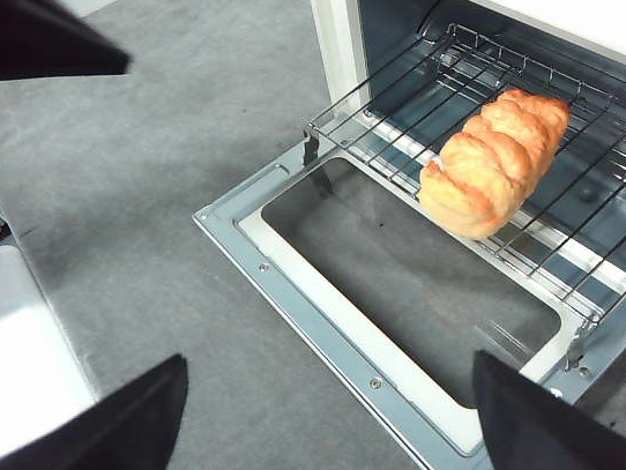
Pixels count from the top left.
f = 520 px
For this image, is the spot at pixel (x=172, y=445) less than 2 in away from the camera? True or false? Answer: False.
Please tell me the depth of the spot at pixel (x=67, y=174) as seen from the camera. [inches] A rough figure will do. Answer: ~22 in.
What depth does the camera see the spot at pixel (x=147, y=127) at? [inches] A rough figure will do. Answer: ~22 in.
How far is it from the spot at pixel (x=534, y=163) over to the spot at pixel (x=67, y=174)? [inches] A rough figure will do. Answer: ~18 in.
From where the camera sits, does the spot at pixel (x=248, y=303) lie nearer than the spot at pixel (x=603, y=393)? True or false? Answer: False.
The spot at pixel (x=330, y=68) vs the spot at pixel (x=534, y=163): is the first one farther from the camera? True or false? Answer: True.
